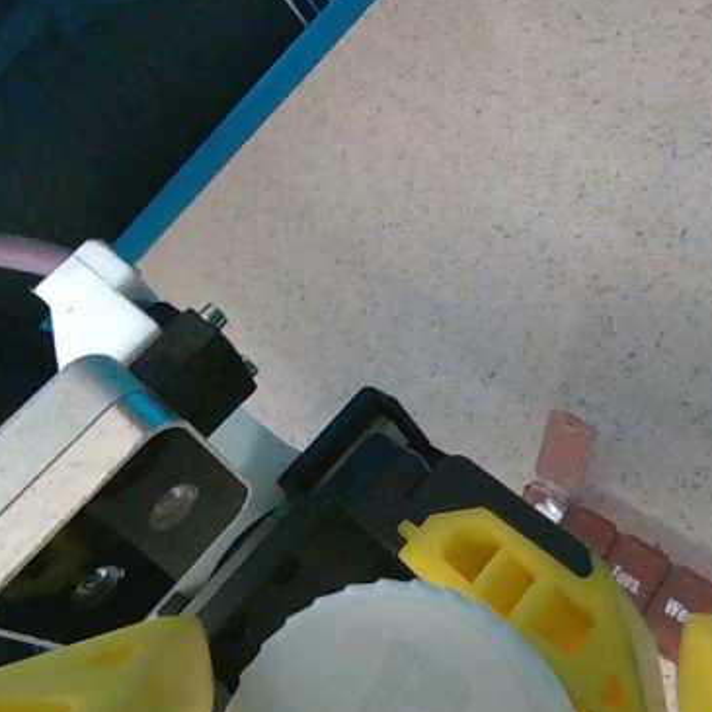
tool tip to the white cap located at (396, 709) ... 1 cm
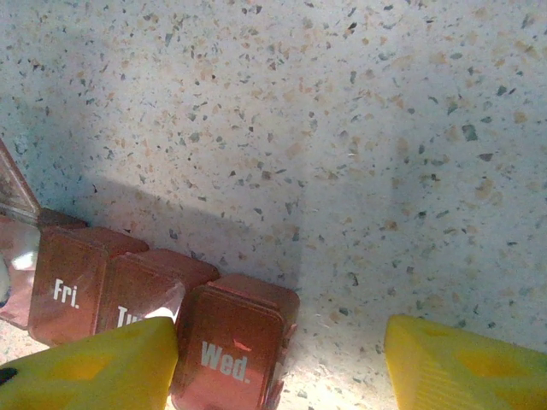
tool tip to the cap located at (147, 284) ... 4 cm
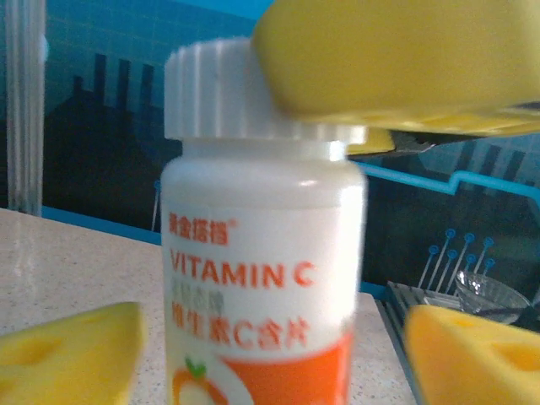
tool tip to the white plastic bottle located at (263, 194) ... 5 cm
